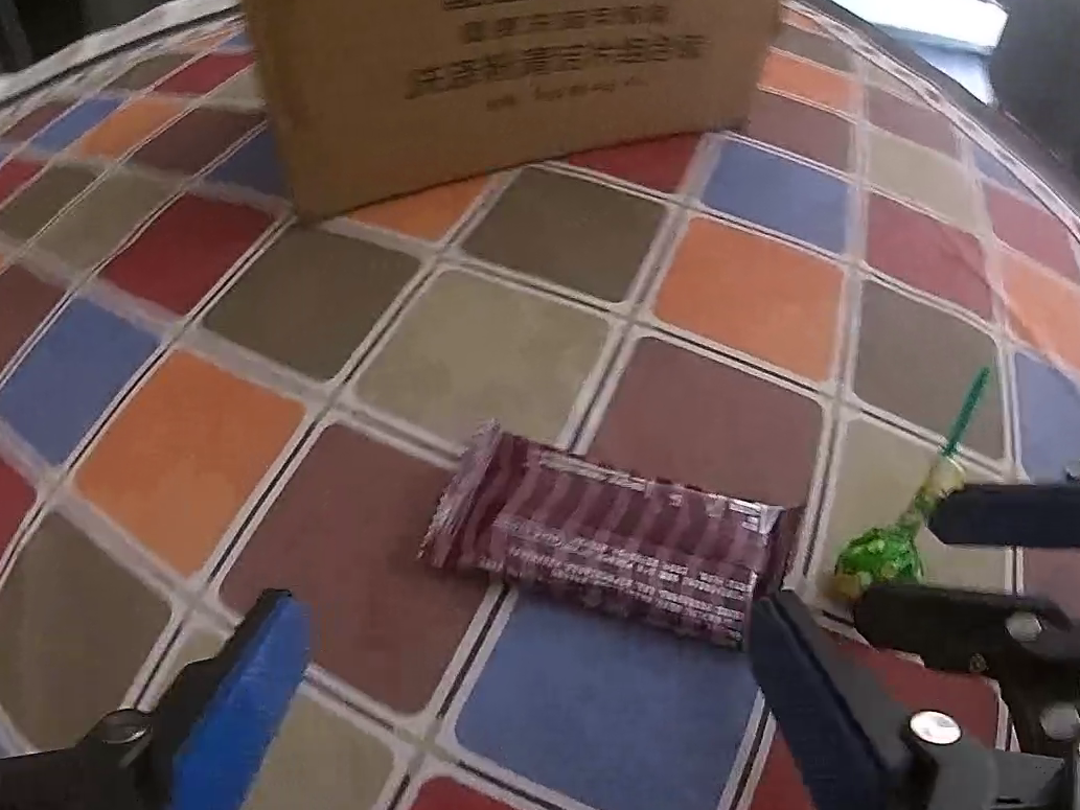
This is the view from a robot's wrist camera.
Point to a purple striped snack bar, then give the depth in centimetres.
<606, 550>, 16.0 cm
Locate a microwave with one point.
I can't see the microwave here.
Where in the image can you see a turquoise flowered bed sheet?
No turquoise flowered bed sheet in view, so I can't say.
Point to a green-wrapped lollipop.
<881, 558>
